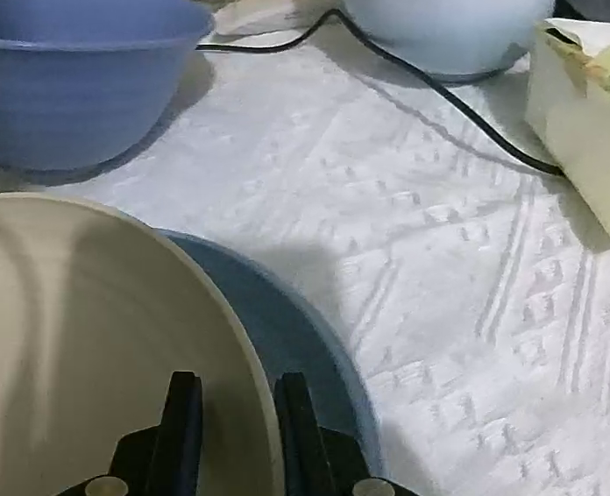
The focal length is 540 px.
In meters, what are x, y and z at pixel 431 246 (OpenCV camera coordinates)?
(0.048, 0.000, 0.202)

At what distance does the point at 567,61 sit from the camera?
18.2cm

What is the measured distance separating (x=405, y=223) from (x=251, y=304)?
0.08 metres

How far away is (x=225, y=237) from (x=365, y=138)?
0.09m

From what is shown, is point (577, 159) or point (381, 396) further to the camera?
point (577, 159)

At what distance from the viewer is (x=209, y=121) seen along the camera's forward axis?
0.29 meters

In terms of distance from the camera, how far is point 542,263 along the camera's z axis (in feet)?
0.61

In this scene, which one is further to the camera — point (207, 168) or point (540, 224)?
point (207, 168)

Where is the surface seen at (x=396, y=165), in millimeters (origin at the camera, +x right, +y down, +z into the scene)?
(41, -37, 237)

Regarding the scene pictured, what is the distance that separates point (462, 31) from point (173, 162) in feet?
0.52

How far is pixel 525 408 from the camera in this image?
15.2cm

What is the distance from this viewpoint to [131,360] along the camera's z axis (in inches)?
5.58

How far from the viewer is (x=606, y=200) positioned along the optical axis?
17.6 centimetres

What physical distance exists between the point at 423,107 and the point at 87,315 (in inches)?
7.54

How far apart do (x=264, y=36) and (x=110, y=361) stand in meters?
0.27

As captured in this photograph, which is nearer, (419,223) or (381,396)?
(381,396)

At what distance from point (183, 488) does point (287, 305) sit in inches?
3.27

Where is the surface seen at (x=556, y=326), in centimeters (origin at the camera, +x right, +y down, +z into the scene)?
(8.6, 2.6, 16.8)

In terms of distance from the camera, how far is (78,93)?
0.664 feet

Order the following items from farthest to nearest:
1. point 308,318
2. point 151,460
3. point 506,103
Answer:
point 506,103, point 308,318, point 151,460

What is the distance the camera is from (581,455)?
0.450 feet

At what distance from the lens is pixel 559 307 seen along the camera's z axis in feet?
0.57

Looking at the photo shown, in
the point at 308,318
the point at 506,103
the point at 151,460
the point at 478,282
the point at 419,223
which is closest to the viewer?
the point at 151,460
